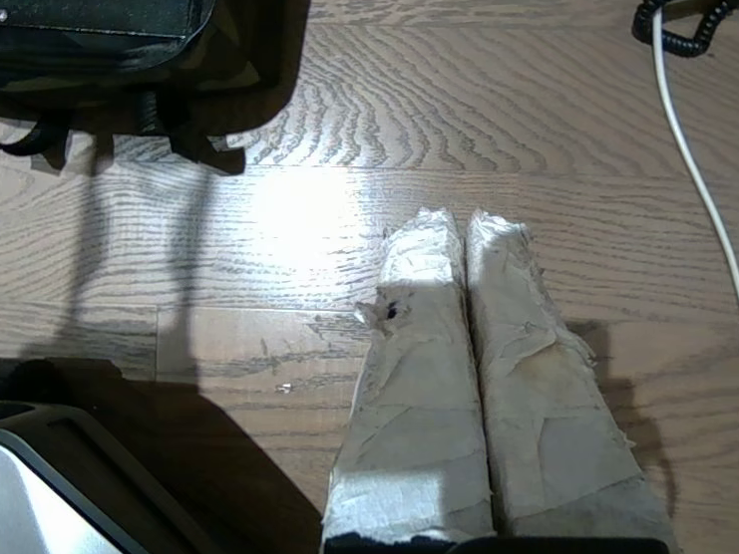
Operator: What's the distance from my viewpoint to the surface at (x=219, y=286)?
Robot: From the lens, the surface at (x=219, y=286) is about 59.3 cm away.
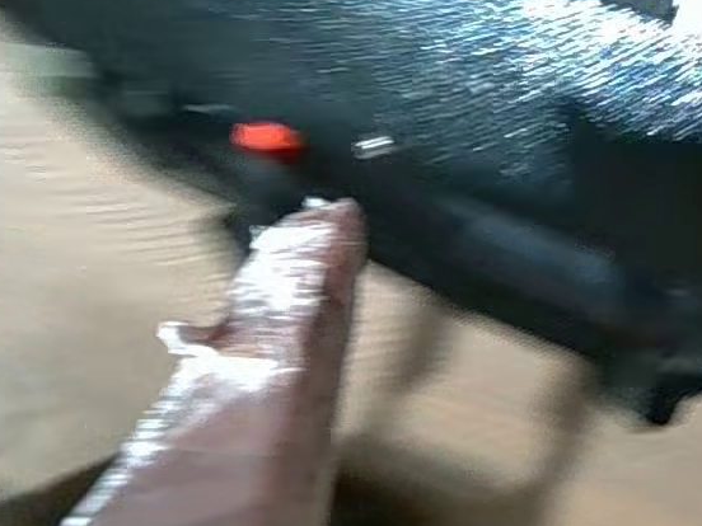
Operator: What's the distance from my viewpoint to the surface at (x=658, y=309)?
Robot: From the lens, the surface at (x=658, y=309) is about 23.4 cm away.
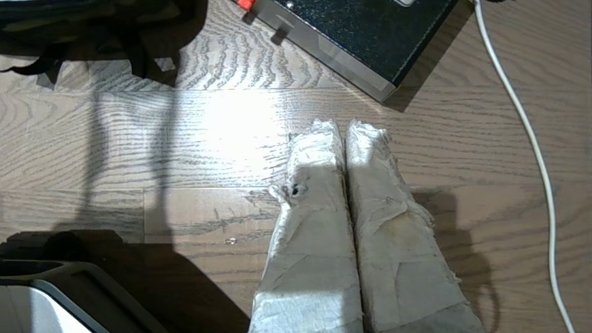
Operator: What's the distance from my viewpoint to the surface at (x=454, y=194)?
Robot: From the lens, the surface at (x=454, y=194) is about 57.0 cm away.
